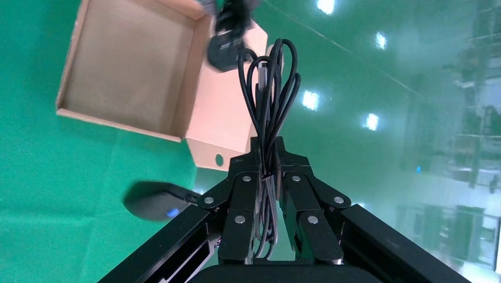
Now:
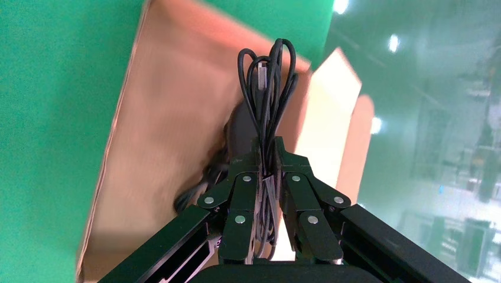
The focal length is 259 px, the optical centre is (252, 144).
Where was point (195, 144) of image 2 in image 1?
[137, 61]
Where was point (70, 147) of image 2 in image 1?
[55, 50]
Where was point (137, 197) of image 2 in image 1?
[98, 88]
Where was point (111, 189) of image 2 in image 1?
[81, 80]
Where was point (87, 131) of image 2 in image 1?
[65, 42]
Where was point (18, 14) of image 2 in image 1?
out of view
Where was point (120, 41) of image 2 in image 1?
out of view
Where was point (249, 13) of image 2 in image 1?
out of view
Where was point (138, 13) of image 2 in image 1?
out of view
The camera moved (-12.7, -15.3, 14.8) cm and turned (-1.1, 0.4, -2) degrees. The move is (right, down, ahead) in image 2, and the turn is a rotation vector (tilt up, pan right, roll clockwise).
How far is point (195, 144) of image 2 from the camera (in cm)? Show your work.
Match in image 1: (137, 61)
Lens distortion: small
Corrected for the turn = (137, 61) rotated by (1.1, -0.4, 2) degrees = (137, 51)
Shift in y = 51 − 144 = -93 px
Pixels from centre = 51 − 144 = -93 px
Depth = (focal length × move down − pixels from centre × move ahead) ÷ shift = (259 × (-15.3) − (-93) × 14.8) ÷ (-93) = (-3962.7 − (-1376.4)) ÷ (-93) = -2586.3 ÷ (-93) = 27.8 cm
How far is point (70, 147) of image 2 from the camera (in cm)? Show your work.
Match in image 1: (55, 50)
Lens distortion: small
Corrected for the turn = (55, 50) rotated by (1.1, -0.4, 2) degrees = (54, 37)
Shift in y = 37 − 147 = -110 px
Pixels from centre = 37 − 144 = -107 px
Depth = (focal length × move down − pixels from centre × move ahead) ÷ shift = (259 × (-15.3) − (-107) × 14.8) ÷ (-110) = (-3962.7 − (-1583.6)) ÷ (-110) = -2379.1 ÷ (-110) = 21.6 cm
